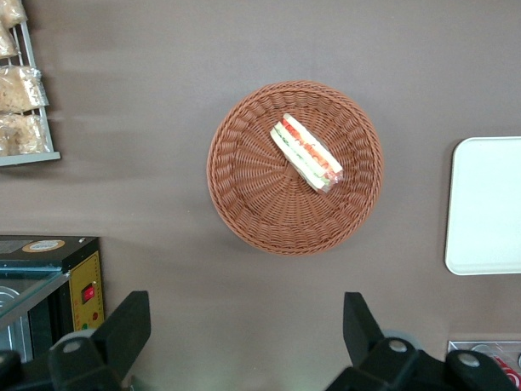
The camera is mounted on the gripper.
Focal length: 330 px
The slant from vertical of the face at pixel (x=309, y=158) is 47 deg.
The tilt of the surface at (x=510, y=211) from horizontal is 0 deg.
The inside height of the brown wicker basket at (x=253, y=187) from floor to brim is 47 mm.
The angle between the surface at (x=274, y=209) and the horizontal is 1 deg.
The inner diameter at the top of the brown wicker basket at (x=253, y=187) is 275 mm.
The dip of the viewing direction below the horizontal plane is 79 deg.
